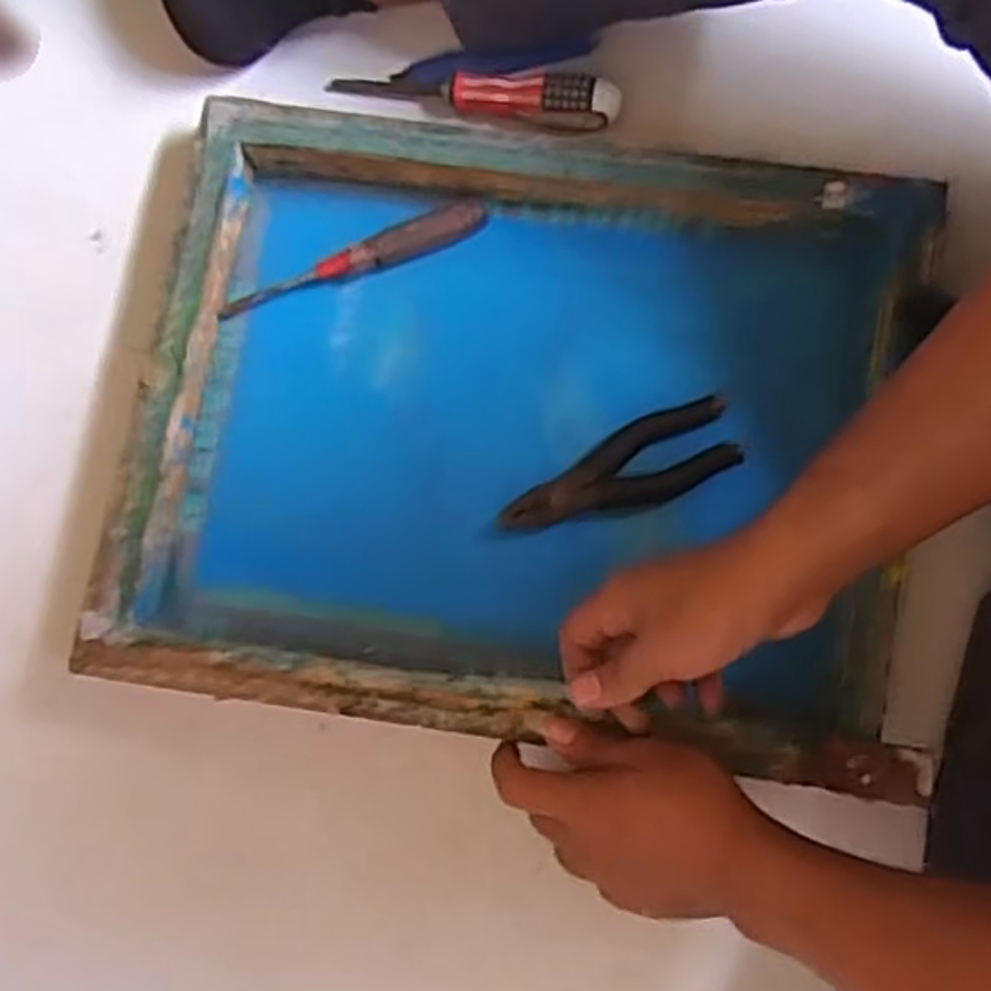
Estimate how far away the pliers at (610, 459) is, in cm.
61.1
